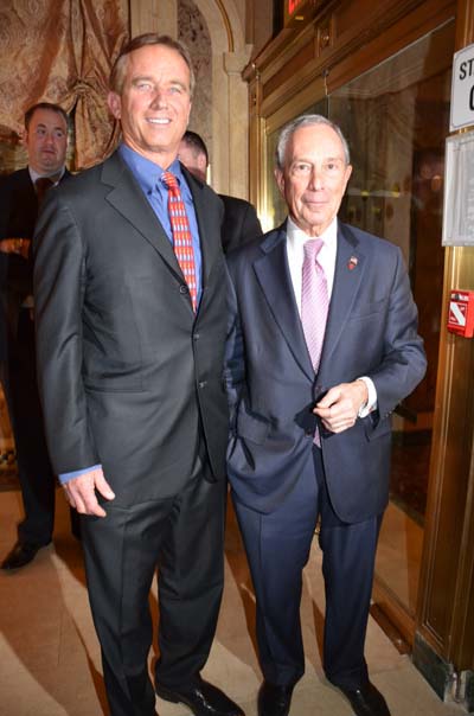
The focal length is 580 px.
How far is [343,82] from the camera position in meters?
2.65

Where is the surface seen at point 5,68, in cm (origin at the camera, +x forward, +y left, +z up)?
(396, 158, 197)

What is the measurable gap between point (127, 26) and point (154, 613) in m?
3.82

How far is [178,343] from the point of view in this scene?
1.53 meters

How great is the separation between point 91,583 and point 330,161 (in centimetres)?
134

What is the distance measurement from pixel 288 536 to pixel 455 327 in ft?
2.68

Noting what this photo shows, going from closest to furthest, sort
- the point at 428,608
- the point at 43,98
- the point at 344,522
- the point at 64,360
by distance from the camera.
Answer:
the point at 64,360, the point at 344,522, the point at 428,608, the point at 43,98

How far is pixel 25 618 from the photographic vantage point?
7.99 feet

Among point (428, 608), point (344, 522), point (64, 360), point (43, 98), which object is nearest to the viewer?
point (64, 360)

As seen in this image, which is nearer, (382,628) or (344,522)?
(344,522)

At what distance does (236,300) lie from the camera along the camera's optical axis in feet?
5.61

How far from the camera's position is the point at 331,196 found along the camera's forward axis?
1575mm

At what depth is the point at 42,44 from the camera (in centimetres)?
400

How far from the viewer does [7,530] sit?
3.18 meters

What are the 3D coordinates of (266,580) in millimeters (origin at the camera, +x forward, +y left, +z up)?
(1828, -91, -698)

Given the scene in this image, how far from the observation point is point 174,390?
1553mm

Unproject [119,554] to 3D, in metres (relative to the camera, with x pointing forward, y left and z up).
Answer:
(1.62, 0.33, -0.54)

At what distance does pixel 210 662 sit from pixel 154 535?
2.69ft

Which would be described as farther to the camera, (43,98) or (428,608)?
(43,98)

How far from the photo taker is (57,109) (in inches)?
110

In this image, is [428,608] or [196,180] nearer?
[196,180]

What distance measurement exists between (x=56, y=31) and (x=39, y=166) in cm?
183

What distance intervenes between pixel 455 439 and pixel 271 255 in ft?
2.74
